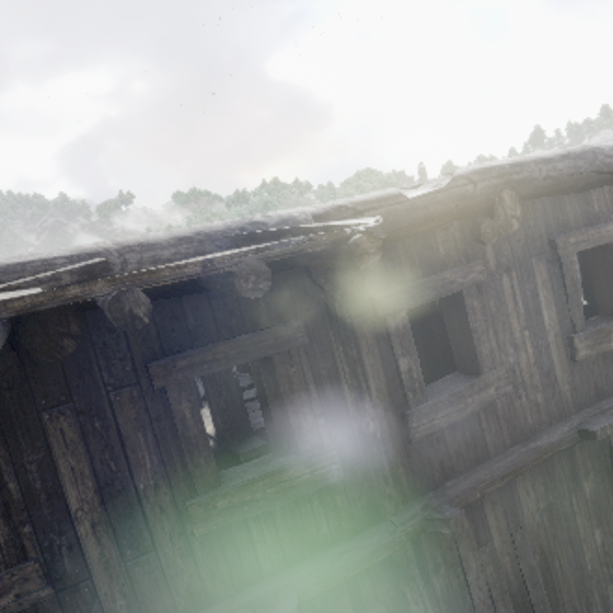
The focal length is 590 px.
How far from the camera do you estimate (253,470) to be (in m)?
5.00

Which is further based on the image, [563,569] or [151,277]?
[563,569]

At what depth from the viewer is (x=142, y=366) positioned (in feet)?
15.2

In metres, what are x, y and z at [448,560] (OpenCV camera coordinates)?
(1.41, 2.52, 5.59)

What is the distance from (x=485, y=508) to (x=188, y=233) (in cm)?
393

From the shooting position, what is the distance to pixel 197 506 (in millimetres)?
4614

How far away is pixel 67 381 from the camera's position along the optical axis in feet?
14.5

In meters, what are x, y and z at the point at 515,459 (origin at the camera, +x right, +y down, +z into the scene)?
(2.19, 1.61, 5.93)

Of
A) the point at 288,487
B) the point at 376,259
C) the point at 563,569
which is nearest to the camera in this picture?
the point at 376,259

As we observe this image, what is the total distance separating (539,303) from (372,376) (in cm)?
224

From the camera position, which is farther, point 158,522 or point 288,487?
point 288,487

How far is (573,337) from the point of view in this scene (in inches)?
252

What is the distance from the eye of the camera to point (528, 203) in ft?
20.8

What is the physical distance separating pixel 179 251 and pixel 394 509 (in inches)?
118

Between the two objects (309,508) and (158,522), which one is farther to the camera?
(309,508)

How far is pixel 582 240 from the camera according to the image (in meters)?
6.49

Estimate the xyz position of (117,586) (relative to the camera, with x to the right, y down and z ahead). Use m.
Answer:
(-1.39, 2.09, 4.40)

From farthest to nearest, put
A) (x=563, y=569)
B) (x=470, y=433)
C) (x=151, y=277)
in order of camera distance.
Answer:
1. (x=563, y=569)
2. (x=470, y=433)
3. (x=151, y=277)

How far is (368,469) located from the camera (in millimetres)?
5341

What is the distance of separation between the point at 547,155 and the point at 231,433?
595 centimetres

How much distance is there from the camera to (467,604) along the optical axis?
5.64 metres

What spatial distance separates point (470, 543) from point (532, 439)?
1315mm

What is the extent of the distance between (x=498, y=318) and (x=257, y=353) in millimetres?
2704
